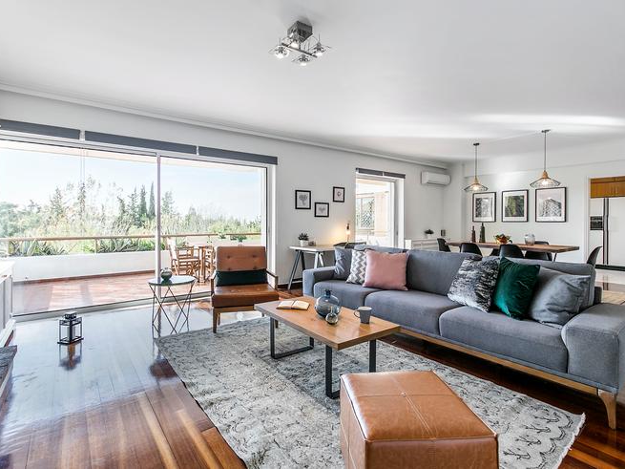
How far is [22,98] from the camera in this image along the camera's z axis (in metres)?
3.64

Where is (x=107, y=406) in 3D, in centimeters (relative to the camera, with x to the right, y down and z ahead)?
(-127, 107, 212)

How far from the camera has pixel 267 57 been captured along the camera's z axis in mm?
3033

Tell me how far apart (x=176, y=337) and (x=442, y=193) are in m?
7.23

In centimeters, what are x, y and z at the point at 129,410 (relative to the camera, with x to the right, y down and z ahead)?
(-112, 107, 208)

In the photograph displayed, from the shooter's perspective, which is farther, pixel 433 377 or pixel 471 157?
pixel 471 157

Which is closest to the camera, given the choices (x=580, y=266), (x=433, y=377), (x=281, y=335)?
(x=433, y=377)

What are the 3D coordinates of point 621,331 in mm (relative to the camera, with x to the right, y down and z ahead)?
(1749, 552, 2053)

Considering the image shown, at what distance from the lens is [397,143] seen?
631cm

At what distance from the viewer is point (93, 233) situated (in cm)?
508

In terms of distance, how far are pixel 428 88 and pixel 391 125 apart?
55.2 inches

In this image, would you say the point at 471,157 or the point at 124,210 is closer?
the point at 124,210

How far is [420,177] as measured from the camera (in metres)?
8.06

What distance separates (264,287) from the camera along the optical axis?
3899mm

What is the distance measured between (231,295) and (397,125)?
11.3ft

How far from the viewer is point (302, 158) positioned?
599 centimetres

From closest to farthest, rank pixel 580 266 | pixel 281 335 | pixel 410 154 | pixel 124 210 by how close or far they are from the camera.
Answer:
pixel 580 266 → pixel 281 335 → pixel 124 210 → pixel 410 154

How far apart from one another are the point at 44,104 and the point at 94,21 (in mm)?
1955

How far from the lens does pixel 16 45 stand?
9.00 feet

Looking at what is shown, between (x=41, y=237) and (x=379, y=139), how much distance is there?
17.2 ft

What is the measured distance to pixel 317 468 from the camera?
1.60 m

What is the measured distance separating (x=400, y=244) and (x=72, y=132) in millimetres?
6180

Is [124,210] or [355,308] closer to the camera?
[355,308]
